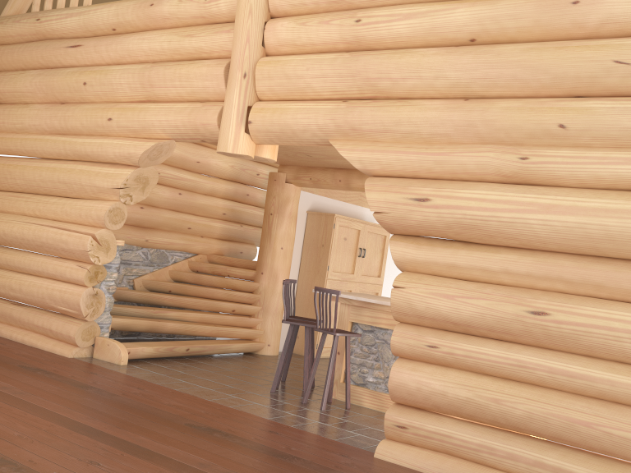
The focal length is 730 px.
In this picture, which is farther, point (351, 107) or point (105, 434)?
point (351, 107)

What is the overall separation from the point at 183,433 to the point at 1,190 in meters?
6.16

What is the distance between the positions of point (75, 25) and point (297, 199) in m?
4.07

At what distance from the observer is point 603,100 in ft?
18.2

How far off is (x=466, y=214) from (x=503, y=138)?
70 centimetres

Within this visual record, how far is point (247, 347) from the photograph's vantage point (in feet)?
36.6

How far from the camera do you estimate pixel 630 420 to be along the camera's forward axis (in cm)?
509

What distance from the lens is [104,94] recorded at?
9.27m

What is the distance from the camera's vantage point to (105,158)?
9.13 metres

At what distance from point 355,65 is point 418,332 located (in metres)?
2.58

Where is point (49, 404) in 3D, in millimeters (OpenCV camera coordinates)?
(-2370, 1502, 6554)

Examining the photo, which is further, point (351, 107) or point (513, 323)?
point (351, 107)

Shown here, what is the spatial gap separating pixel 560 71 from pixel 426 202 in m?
1.50

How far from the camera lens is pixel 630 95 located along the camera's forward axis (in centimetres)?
553

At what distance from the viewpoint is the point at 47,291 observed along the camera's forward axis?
30.8 ft

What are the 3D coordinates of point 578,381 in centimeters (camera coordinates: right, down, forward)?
(197, 109, 534)

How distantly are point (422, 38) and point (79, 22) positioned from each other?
203 inches

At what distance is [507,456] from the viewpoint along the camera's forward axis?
560 centimetres

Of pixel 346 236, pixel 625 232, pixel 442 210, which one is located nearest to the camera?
pixel 625 232

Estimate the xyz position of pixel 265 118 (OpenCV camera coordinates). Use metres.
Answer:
(-0.50, -1.20, 7.51)

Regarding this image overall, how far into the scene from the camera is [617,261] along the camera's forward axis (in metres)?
5.42

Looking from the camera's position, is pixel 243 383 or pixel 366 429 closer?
pixel 366 429

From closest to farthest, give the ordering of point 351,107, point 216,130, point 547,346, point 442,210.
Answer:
1. point 547,346
2. point 442,210
3. point 351,107
4. point 216,130
